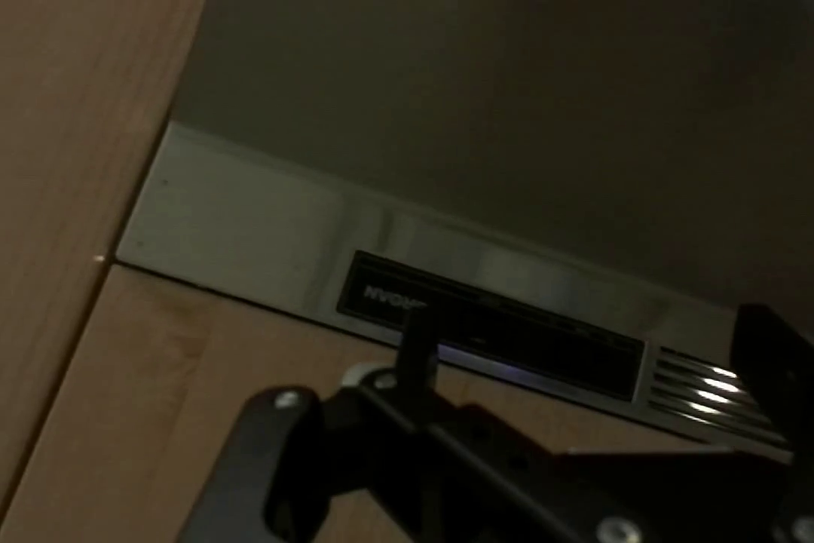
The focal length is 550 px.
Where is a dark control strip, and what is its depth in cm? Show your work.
Pixel: (518, 339)
Edges: (346, 280), (638, 374)
Apparent size = sqrt((638 - 346)**2 + (374 - 280)**2) = 307 px
True size ~ 15.0 cm
Depth = focal length * true size / apparent size = 550 * 15.0 / 307 = 26.9 cm
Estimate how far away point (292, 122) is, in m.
0.237
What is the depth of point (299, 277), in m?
0.256
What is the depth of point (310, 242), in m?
0.259
